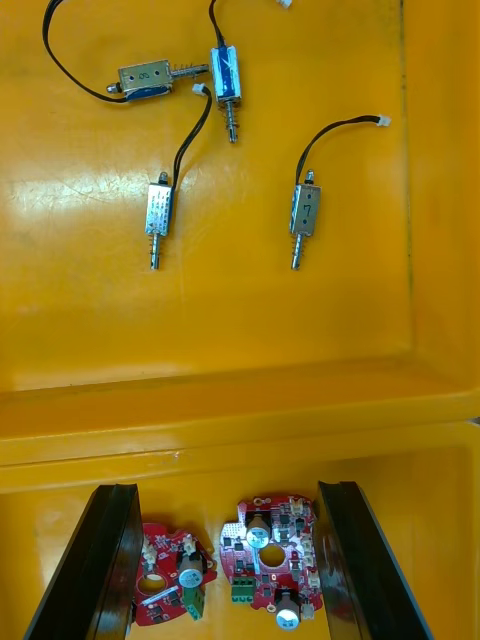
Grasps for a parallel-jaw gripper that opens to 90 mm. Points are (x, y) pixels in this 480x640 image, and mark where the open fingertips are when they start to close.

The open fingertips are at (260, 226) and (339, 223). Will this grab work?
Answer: Yes

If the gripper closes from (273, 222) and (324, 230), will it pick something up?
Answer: Yes

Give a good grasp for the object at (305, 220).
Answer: [[270, 227], [326, 234]]

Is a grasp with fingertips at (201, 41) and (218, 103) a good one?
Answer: No

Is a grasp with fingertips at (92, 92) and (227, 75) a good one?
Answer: No

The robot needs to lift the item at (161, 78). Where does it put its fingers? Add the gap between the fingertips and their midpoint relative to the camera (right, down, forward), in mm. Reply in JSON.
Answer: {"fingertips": [[153, 51], [167, 114]], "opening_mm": 37, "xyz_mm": [-43, -137, 235]}

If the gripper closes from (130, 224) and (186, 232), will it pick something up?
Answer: Yes

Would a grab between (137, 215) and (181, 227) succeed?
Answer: Yes

